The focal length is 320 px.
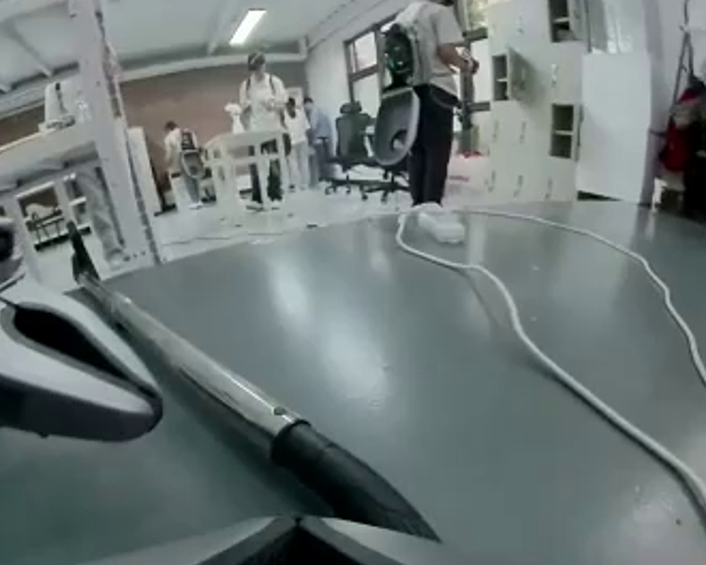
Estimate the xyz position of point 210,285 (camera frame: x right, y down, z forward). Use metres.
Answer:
(-0.252, 0.000, 0.543)

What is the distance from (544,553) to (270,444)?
18.1cm

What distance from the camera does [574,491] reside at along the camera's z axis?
17.4 centimetres

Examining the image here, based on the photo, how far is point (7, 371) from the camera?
7.3 cm

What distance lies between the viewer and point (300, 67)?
5960 millimetres

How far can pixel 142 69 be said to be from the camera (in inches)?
174.34

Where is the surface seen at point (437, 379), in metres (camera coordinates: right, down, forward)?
(0.080, 0.088, 0.290)

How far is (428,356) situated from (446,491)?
15.5cm

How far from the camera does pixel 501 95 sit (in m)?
2.870

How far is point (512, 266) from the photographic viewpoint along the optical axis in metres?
0.579

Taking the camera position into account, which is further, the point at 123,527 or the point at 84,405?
the point at 123,527

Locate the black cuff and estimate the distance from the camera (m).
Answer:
(345, 465), 0.151 m

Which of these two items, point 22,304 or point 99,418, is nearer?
point 99,418

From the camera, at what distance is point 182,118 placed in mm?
4991

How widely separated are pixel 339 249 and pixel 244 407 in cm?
50.8

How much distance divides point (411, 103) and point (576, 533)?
209.8 cm

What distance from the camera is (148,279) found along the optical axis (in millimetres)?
620

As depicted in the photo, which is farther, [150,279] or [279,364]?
[150,279]
